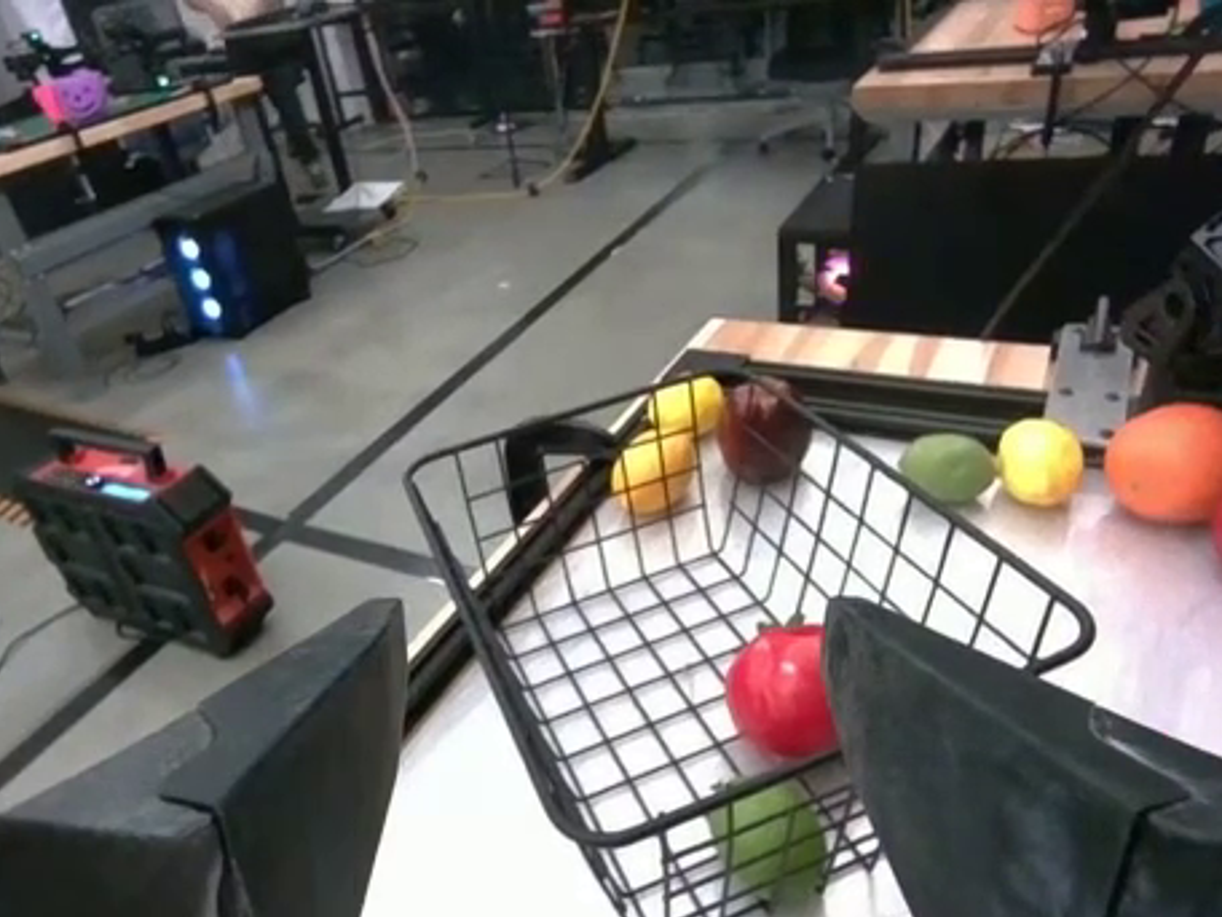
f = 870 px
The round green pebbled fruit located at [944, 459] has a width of 5 cm.
